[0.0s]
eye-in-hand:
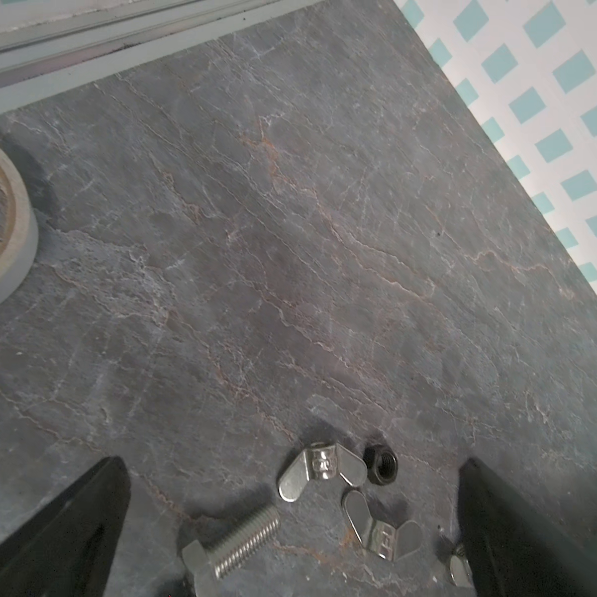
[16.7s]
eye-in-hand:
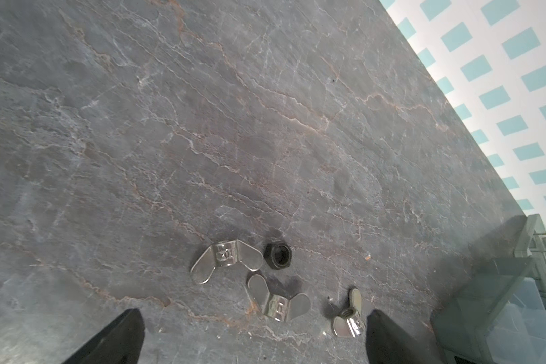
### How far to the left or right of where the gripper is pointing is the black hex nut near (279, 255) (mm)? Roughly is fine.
27 to the right

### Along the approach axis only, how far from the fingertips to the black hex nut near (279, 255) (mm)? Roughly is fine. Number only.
93

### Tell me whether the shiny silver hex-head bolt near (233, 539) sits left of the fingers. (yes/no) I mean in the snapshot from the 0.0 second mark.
yes

